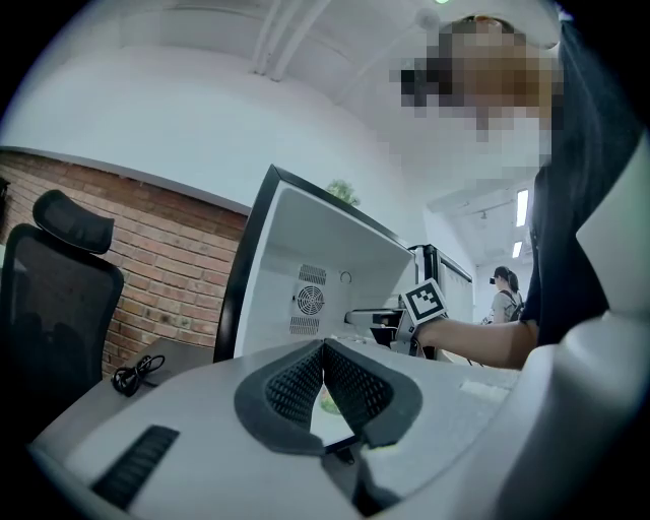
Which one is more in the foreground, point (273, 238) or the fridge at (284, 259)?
point (273, 238)
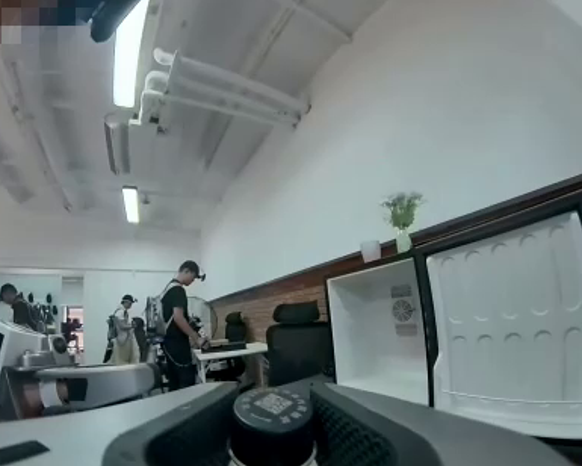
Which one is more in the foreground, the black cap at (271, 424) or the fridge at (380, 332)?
the black cap
